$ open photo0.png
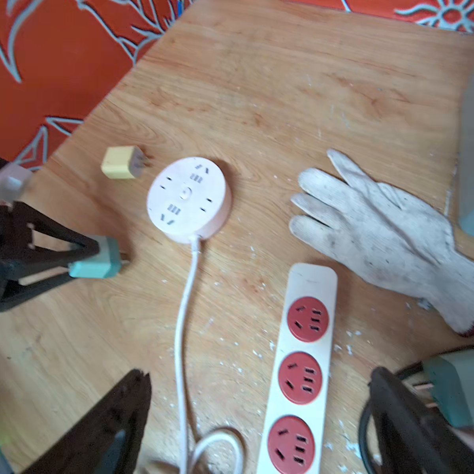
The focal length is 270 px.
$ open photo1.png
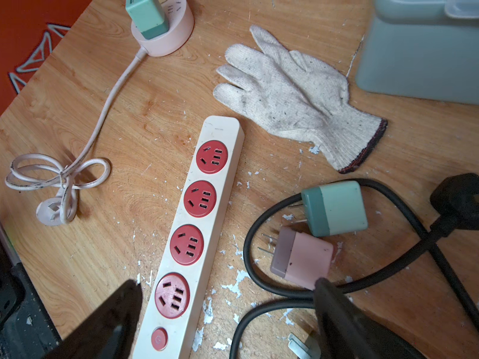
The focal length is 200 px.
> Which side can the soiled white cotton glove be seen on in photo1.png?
Right.
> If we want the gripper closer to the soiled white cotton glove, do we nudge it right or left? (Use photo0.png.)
Right.
